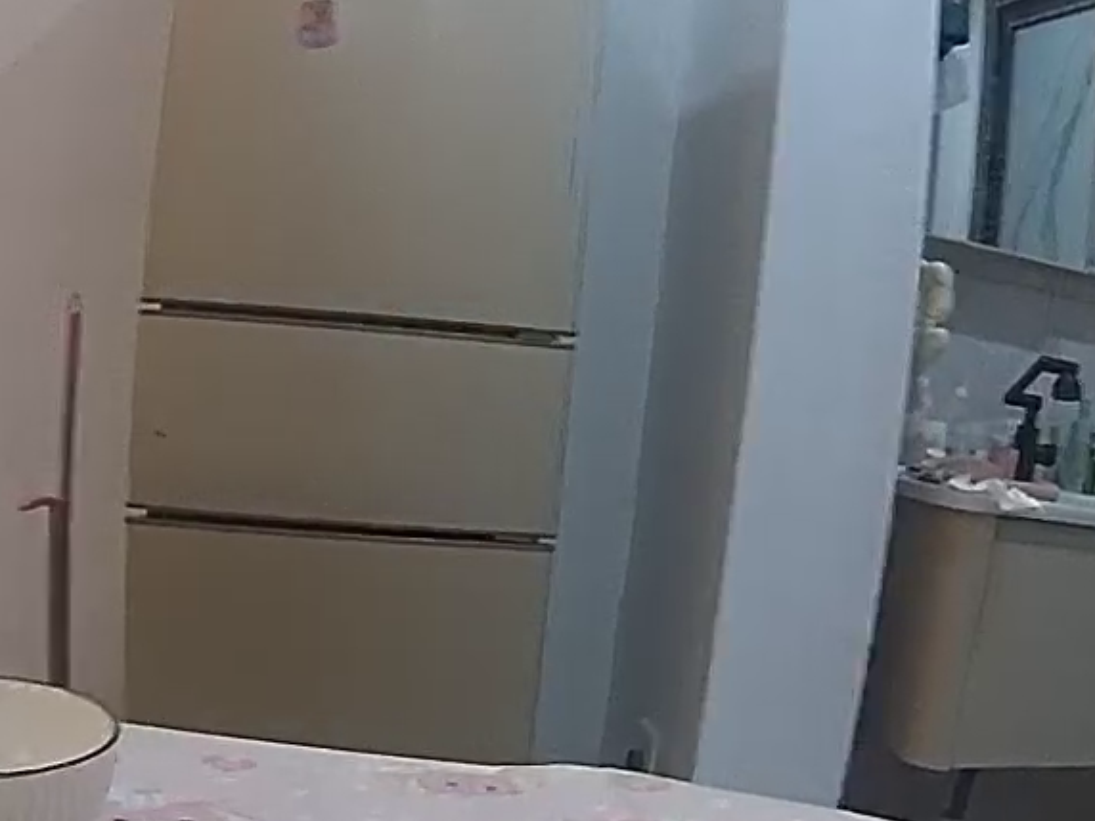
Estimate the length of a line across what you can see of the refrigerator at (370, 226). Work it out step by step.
Real span ≈ 51.1 cm
Opposite edges: (150, 207), (579, 244)
Apparent span = √((579 − 150)² + (244 − 207)²) = 431 px
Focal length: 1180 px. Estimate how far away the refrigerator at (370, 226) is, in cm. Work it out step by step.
Depth = focal length × real span ÷ apparent span = 1180 × 51.1 ÷ 431 = 139.9 cm
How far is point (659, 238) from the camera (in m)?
1.908
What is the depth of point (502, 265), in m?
1.371
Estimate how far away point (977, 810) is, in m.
2.106
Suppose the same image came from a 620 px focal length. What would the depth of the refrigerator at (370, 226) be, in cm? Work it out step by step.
Depth = focal length × real span ÷ apparent span = 620 × 51.1 ÷ 431 = 73.5 cm
